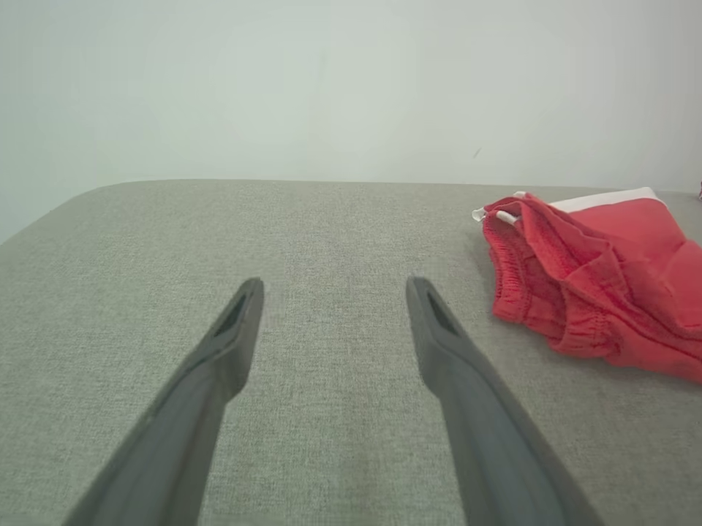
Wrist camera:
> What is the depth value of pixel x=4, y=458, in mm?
158 mm
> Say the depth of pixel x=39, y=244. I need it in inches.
12.6 in
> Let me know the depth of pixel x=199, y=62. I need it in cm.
55.0 cm
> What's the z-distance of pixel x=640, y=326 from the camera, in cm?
20.3 cm
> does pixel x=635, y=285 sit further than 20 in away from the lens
No
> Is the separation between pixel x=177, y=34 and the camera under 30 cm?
No
